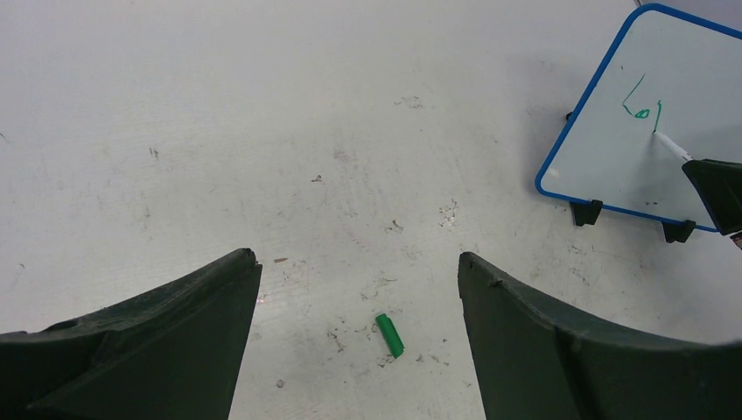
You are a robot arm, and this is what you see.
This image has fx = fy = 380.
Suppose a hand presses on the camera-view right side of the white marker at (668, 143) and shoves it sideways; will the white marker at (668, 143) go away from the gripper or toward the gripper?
toward the gripper

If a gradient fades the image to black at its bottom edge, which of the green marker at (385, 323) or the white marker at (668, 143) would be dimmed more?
the green marker

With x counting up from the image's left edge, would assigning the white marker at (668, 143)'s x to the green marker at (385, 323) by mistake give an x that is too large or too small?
too large

